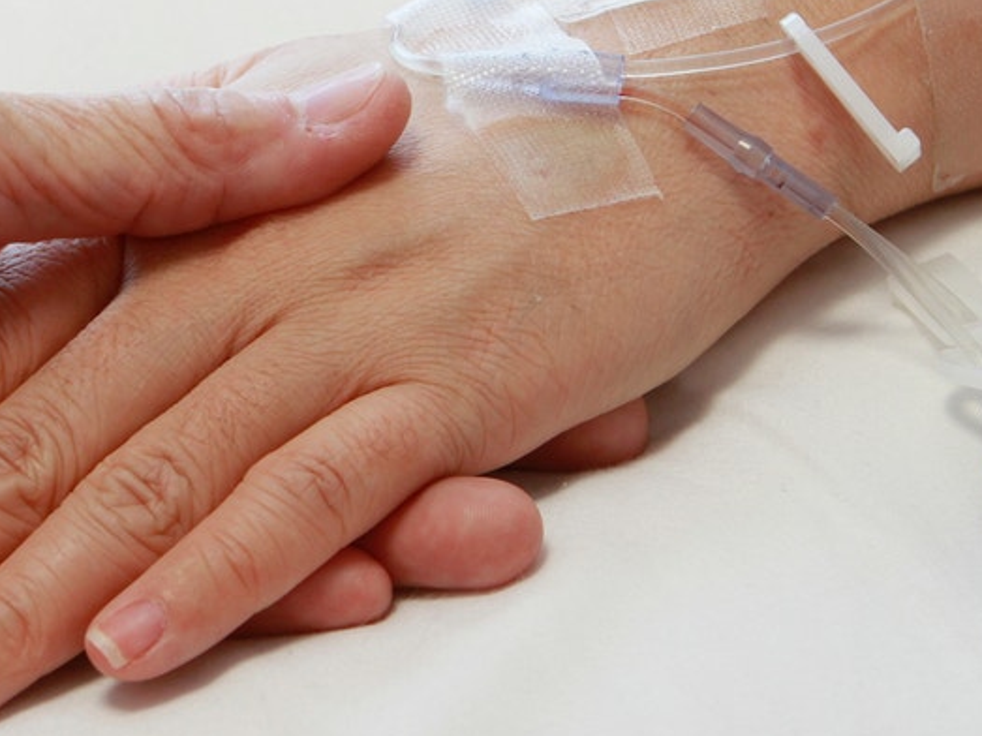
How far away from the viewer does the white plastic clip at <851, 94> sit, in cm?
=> approx. 38.2 centimeters
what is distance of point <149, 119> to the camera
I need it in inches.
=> approx. 14.3 inches
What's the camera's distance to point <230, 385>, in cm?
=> approx. 36.8 centimeters
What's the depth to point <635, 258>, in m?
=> approx. 0.376 meters
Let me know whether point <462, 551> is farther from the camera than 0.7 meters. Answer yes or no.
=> no
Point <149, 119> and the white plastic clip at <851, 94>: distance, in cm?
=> approx. 11.0 centimeters
